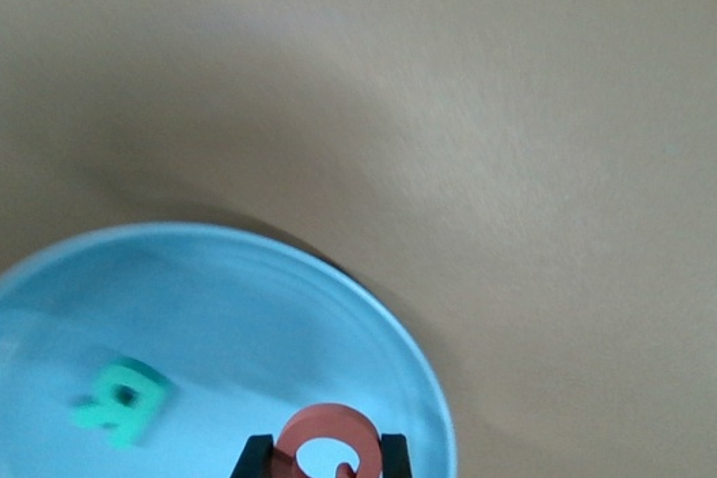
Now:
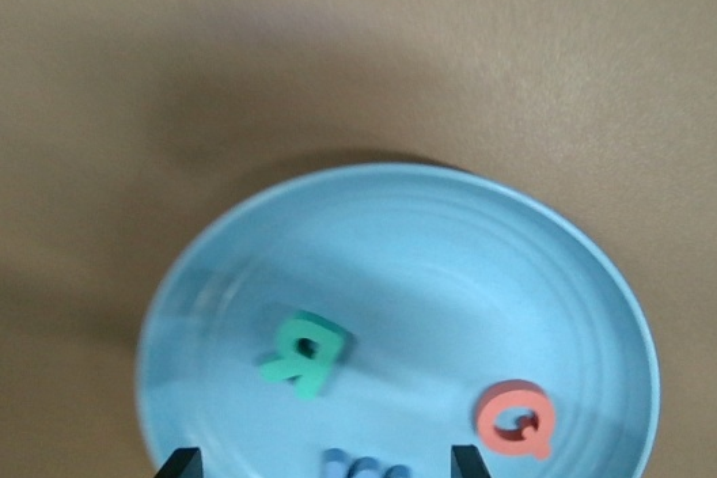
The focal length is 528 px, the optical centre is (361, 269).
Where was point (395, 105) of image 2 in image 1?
[243, 174]
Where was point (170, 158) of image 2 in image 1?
[10, 186]
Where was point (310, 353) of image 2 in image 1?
[129, 402]
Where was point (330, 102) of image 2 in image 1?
[181, 161]
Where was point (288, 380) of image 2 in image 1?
[102, 427]
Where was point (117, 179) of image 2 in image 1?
out of view
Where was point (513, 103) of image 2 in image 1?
[352, 191]
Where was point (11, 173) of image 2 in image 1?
out of view
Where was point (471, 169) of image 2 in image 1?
[309, 244]
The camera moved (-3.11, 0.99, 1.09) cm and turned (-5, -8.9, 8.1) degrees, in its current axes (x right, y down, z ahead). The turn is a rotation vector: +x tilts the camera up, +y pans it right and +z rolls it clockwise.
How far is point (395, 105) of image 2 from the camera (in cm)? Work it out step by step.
Match in image 1: (243, 174)
Lens distortion: small
Without the rotation = (243, 174) rotated by (5, 8.9, -8.1) degrees = (310, 140)
Parallax in x = 310 − 395 = -85 px
Pixels from centre = 310 − 361 = -51 px
Depth = (focal length × move right − pixels from centre × move ahead) / parallax = (528 × (-3.11) − (-51) × 1.09) / (-85) = (-1642.08 − (-55.59)) / (-85) = -1586.49 / (-85) = 18.7 cm
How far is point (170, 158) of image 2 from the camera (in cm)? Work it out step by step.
Match in image 1: (10, 186)
Lens distortion: small
Without the rotation = (10, 186) rotated by (5, 8.9, -8.1) degrees = (104, 189)
Parallax in x = 104 − 170 = -66 px
Pixels from centre = 104 − 361 = -257 px
Depth = (focal length × move right − pixels from centre × move ahead) / parallax = (528 × (-3.11) − (-257) × 1.09) / (-66) = (-1642.08 − (-280.13)) / (-66) = -1361.95 / (-66) = 20.6 cm
